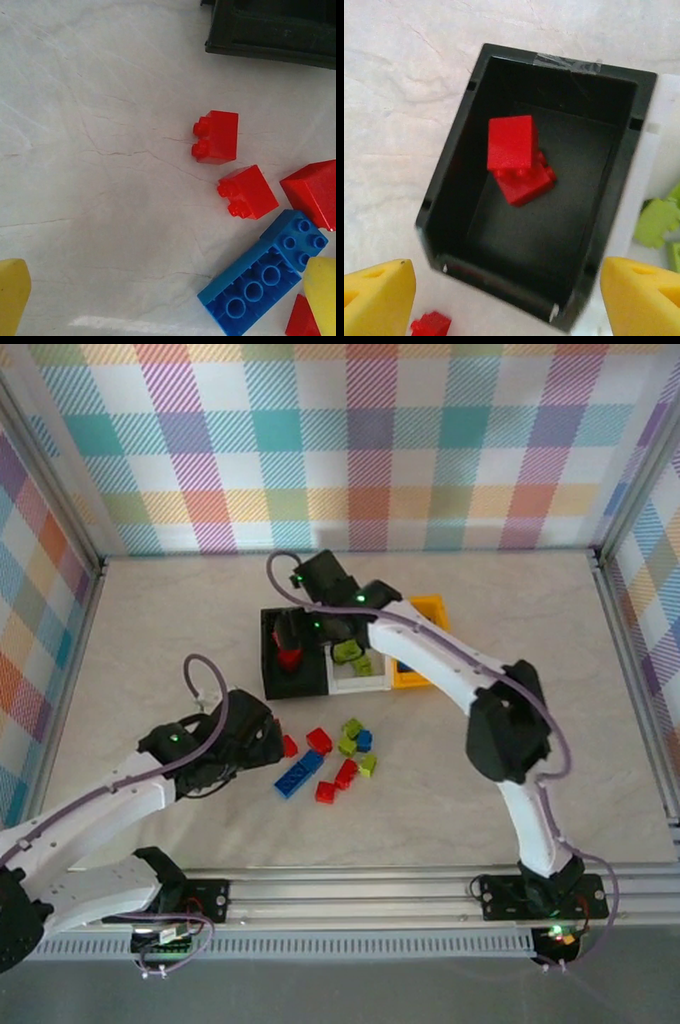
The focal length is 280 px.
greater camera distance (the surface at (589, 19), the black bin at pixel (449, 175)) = The surface at (589, 19).
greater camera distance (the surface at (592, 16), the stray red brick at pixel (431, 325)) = The surface at (592, 16).
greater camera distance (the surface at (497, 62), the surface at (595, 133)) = The surface at (595, 133).
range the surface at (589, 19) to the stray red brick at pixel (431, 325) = 316 millimeters.
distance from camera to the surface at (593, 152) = 243 millimeters.
